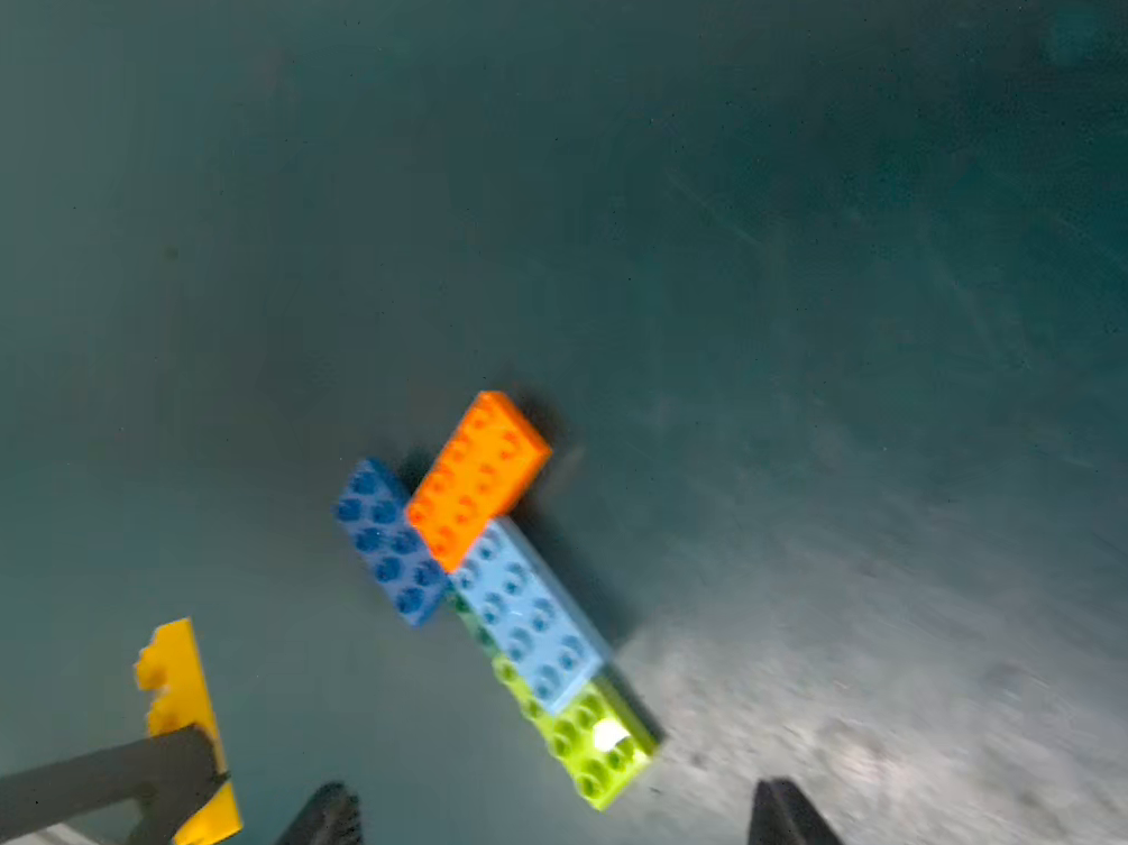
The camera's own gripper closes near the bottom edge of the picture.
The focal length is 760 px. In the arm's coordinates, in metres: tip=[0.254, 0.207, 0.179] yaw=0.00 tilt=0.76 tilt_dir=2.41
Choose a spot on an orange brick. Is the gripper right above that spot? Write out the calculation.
Orange brick: pixel (492, 459)
Spot straight below the gripper: (844, 592)
Error right in the image ≈ -0.124 m
Error up in the image ≈ 0.035 m
Image right, in the arm's axes = (cos(yaw), sin(yaw)) = (cos(0.00), sin(0.00)) = (1.000, 0.000)
Image up, in the arm's axes = (-sin(yaw), cos(yaw)) = (0.000, 1.000)
Move = error right × image right + error up × image up = -0.124 × (1.000, 0.000) + 0.035 × (0.000, 1.000) = (-0.124, 0.035) m
Goal = tip + move = (0.254, 0.207) + (-0.124, 0.035) = (0.130, 0.242) m
Distance to move = √((-0.124)² + 0.035²) = 0.129 m
Lined up (within 0.02 m)? 0.129 ≥ 0.02, so no
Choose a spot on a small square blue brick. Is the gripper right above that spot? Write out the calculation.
Small square blue brick: pixel (373, 506)
Spot straight below the gripper: (844, 592)
Error right in the image ≈ -0.186 m
Error up in the image ≈ 0.014 m
Image right, in the arm's axes = (cos(yaw), sin(yaw)) = (cos(0.00), sin(0.00)) = (1.000, 0.000)
Image up, in the arm's axes = (-sin(yaw), cos(yaw)) = (0.000, 1.000)
Move = error right × image right + error up × image up = -0.186 × (1.000, 0.000) + 0.014 × (0.000, 1.000) = (-0.186, 0.014) m
Goal = tip + move = (0.254, 0.207) + (-0.186, 0.014) = (0.068, 0.221) m
Distance to move = √((-0.186)² + 0.014²) = 0.187 m
Lined up (within 0.02 m)? 0.187 ≥ 0.02, so no
